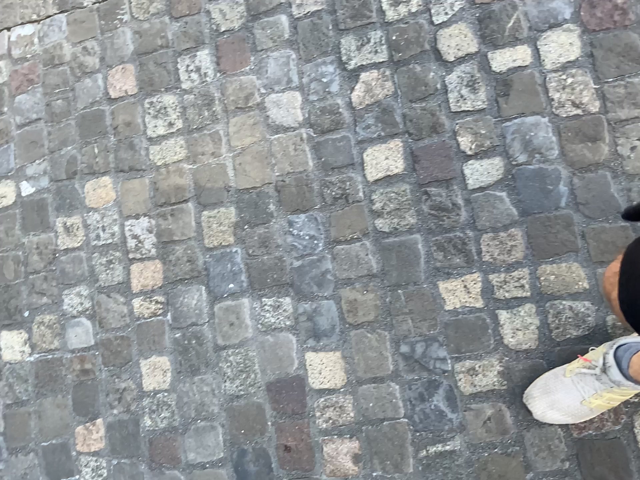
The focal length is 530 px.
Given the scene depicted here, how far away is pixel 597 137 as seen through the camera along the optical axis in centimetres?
112

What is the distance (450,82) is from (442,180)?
0.23 metres

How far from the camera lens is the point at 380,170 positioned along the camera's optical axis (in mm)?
1223

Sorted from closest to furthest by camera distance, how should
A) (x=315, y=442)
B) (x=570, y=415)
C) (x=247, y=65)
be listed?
(x=570, y=415) → (x=315, y=442) → (x=247, y=65)

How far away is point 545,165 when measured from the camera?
44.7 inches

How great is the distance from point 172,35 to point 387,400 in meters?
1.08

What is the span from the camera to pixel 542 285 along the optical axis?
111cm

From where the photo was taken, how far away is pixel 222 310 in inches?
50.2

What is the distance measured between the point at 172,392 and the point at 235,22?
3.10ft

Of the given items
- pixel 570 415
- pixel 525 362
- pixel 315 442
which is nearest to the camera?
pixel 570 415

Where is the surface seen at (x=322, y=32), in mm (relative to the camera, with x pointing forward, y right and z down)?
(1305, 9, -507)

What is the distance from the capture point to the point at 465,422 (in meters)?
1.11

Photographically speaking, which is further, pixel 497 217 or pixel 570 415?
pixel 497 217

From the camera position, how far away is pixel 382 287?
1.19 metres

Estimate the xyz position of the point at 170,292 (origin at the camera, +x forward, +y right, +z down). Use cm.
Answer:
(131, -37, 13)

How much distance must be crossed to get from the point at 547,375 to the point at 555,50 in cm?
70

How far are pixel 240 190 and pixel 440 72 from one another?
0.55 meters

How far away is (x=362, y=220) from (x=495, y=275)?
1.03ft

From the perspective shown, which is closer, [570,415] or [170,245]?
[570,415]

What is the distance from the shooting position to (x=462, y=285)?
1.15m

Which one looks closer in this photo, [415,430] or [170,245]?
[415,430]

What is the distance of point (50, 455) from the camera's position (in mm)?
1334

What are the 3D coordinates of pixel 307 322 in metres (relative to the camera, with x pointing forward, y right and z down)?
(1.22, -0.03, 0.19)
